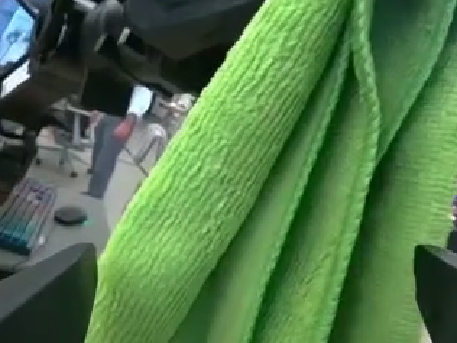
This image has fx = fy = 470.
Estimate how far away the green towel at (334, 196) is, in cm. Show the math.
Real size ~ 7.4 cm
Endpoints: (168, 150), (447, 228)
Apparent size = sqrt((447 - 168)**2 + (228 - 150)**2) = 290 px
Distance = focal length * real size / apparent size = 470 * 7.4 / 290 = 12.0 cm
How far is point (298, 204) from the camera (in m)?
0.12
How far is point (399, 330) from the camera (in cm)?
12.4
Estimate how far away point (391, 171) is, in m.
0.12
